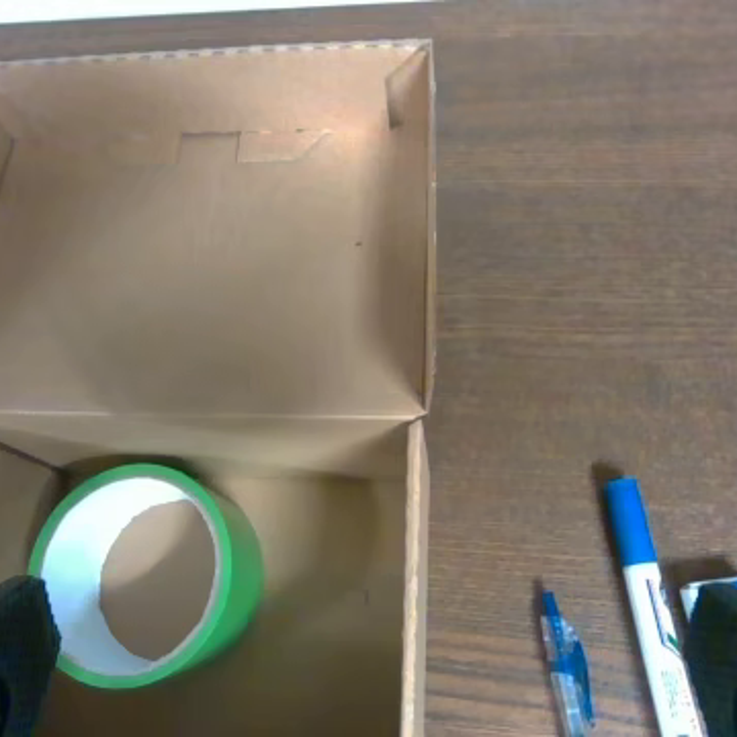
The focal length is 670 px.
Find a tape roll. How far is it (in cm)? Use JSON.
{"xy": [136, 488], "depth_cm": 30.2}
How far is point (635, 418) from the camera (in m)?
0.326
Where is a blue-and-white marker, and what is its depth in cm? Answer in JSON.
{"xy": [658, 641], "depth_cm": 27.6}
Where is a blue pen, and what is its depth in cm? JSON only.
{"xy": [568, 662], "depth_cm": 28.4}
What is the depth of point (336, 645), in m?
0.303
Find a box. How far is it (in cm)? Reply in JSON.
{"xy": [148, 297], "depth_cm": 26.2}
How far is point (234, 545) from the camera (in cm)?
28.0
